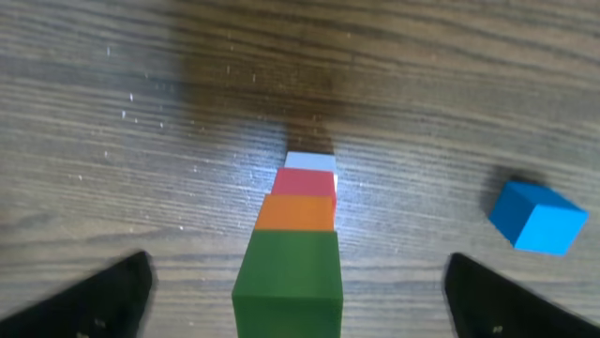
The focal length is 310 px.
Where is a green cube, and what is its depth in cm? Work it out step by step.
Pixel: (288, 295)
Edges: (235, 284), (341, 284)
Size in the image = 341 − 235 = 106 px
Actual size ≈ 2.7 cm
Distance from the camera = focal length × actual size / size in the image = 310 × 2.7 / 106 = 7.9 cm
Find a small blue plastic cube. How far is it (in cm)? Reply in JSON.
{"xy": [538, 220], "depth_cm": 14.7}
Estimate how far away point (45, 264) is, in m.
0.208
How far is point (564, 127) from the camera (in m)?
0.155
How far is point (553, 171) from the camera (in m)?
0.164
